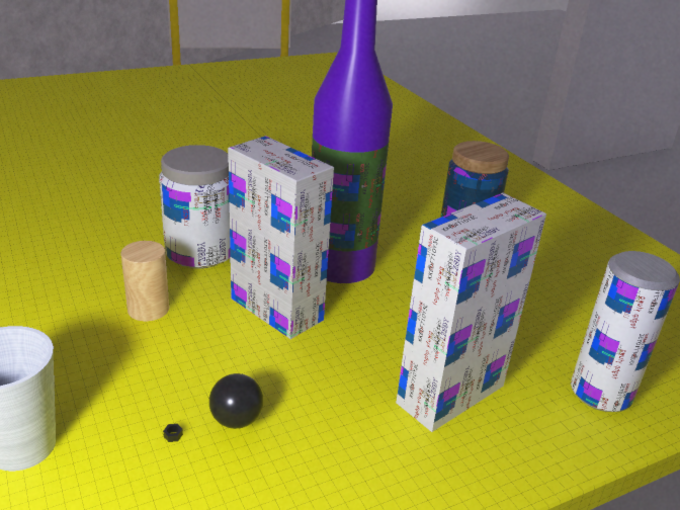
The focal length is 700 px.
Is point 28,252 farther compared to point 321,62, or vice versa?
point 321,62

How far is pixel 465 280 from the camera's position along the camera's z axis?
0.50m

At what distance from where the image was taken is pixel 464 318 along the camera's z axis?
52.0cm

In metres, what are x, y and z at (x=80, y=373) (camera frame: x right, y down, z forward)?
(-0.222, 0.102, 0.600)

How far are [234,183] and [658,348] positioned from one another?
1.427ft

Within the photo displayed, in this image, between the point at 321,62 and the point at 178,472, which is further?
the point at 321,62

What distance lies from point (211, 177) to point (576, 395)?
1.299ft

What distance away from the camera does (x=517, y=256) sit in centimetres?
53.1

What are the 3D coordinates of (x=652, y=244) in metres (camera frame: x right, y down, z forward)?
(0.380, -0.013, 0.860)

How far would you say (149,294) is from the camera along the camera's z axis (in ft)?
2.14

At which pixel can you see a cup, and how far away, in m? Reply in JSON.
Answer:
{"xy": [12, 408], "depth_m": 0.471}

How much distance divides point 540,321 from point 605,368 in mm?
134

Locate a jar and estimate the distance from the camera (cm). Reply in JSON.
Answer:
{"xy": [474, 175], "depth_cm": 79.3}

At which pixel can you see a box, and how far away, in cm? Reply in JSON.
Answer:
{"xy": [466, 307], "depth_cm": 51.5}

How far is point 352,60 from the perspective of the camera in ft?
2.10

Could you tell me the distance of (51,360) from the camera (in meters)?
0.49

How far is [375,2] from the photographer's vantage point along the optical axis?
624 millimetres

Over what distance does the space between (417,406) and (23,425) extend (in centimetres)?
29.6

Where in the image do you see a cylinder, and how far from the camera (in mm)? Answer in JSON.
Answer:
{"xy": [145, 280], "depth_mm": 643}

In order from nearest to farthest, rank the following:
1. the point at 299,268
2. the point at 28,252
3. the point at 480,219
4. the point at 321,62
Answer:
the point at 480,219
the point at 299,268
the point at 28,252
the point at 321,62

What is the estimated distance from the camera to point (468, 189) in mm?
801
